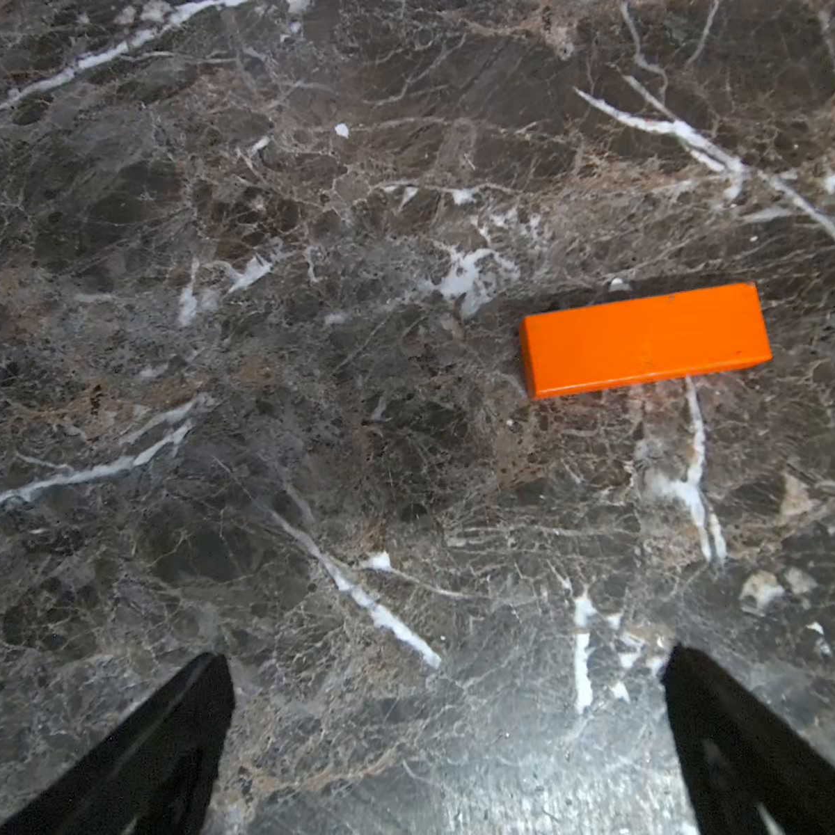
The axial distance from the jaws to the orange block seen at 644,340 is 10.5cm.
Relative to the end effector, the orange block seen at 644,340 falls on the right.
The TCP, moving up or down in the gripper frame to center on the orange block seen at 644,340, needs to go 2.9cm up.
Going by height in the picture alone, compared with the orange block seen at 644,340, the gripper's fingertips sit lower.
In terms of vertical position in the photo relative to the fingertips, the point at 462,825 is further down.
